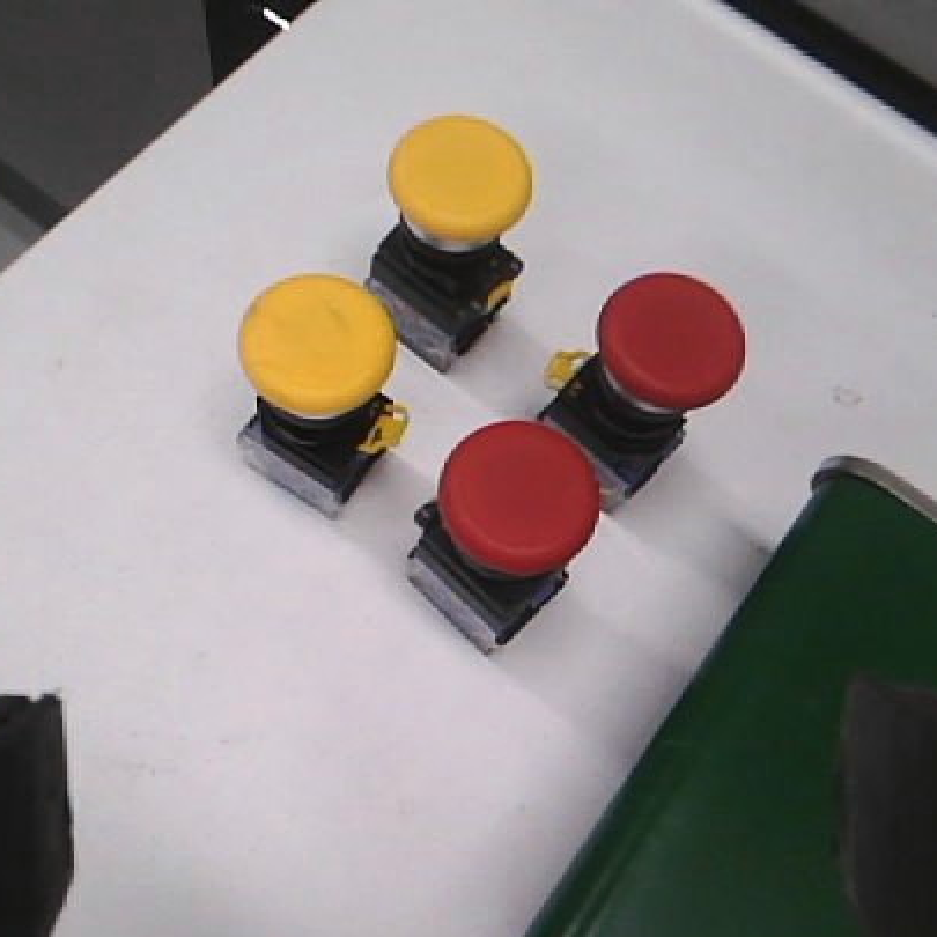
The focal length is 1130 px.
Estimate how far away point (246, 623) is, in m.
0.318
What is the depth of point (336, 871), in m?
0.297
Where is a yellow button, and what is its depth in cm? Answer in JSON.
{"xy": [459, 172], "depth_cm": 29.4}
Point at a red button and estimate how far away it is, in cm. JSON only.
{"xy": [521, 496], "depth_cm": 26.1}
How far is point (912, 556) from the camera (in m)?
0.272
